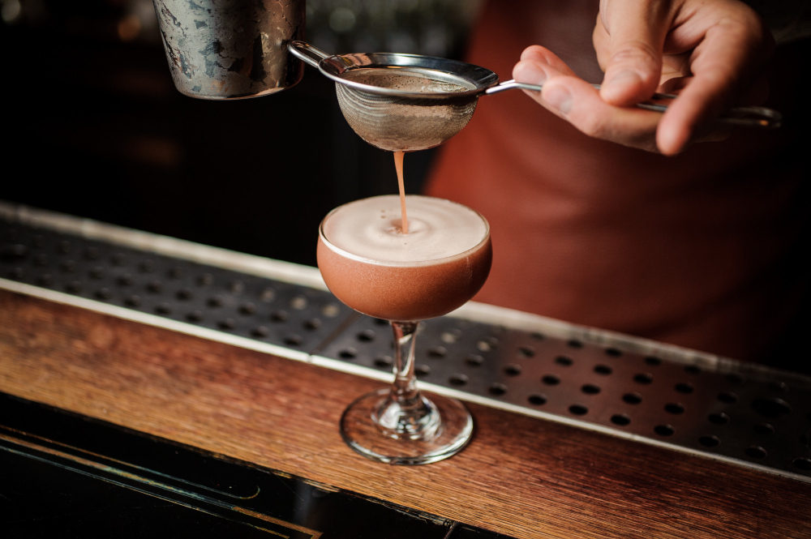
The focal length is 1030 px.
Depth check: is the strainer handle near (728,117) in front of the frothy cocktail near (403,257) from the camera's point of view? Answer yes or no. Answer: yes
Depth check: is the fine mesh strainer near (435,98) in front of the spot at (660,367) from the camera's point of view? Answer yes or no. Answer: yes
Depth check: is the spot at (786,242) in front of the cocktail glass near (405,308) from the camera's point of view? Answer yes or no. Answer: no
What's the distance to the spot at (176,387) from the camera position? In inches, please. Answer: ~24.1 in
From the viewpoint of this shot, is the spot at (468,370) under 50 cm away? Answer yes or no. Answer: no
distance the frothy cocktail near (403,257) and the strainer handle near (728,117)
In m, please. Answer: ~0.181 m
